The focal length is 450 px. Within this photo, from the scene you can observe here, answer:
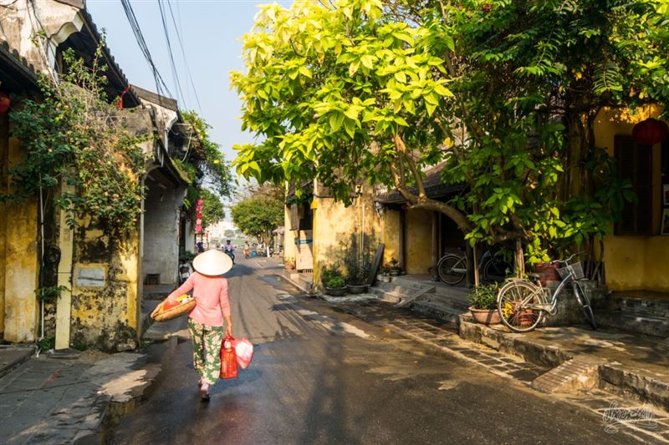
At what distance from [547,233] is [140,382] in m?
6.89

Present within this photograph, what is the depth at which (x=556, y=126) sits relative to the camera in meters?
6.88

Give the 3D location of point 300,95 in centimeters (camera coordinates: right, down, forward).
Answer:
(-52, -195, 687)

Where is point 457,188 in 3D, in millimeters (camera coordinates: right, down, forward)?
(2943, -818, 10688)

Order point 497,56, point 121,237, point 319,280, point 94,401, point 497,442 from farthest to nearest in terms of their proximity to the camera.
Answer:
point 319,280 > point 121,237 > point 497,56 > point 94,401 > point 497,442

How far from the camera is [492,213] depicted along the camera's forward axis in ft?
22.8

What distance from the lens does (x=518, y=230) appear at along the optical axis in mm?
7734

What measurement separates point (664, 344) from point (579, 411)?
2.66 meters

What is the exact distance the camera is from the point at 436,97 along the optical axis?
17.9ft

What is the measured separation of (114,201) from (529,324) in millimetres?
6781

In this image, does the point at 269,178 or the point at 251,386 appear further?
the point at 269,178

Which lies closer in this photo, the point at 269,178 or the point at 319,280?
the point at 269,178

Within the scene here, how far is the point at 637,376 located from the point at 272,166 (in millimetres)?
5418

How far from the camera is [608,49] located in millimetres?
5965

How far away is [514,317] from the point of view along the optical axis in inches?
286

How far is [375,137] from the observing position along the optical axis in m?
7.50

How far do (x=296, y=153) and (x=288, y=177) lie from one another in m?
0.74

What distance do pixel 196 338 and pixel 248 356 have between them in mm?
622

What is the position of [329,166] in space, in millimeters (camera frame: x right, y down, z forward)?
(-87, -1060, 8477)

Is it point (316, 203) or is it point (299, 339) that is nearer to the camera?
point (299, 339)

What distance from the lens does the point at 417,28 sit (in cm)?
654

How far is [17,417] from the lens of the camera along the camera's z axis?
14.1 ft

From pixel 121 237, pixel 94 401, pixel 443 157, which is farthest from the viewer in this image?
pixel 443 157
